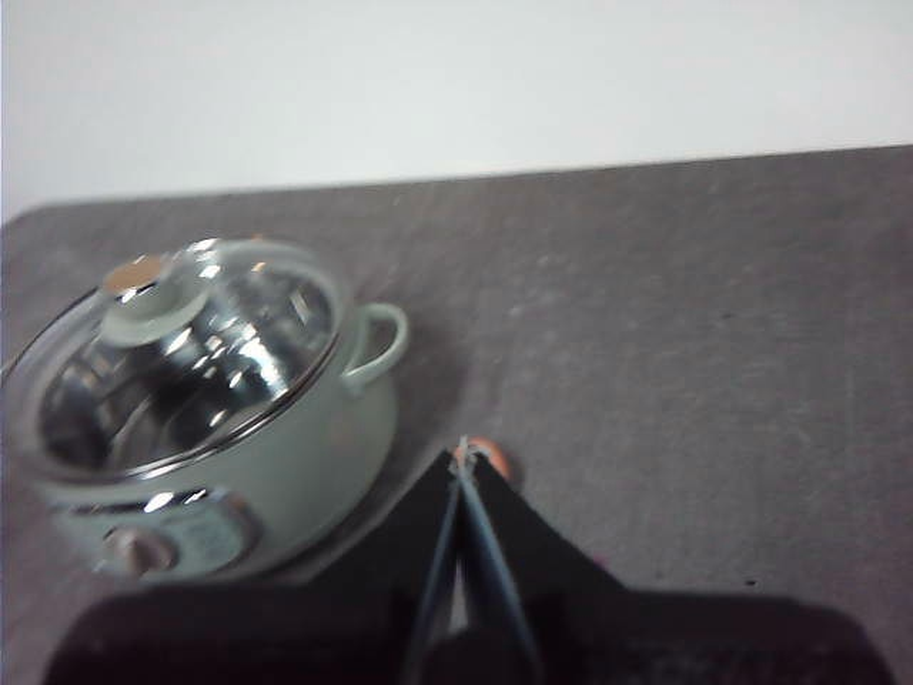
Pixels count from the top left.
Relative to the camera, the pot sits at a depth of 0.52 m.
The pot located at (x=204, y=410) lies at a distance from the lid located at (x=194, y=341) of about 0.06 m.
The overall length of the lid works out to 0.21 m.
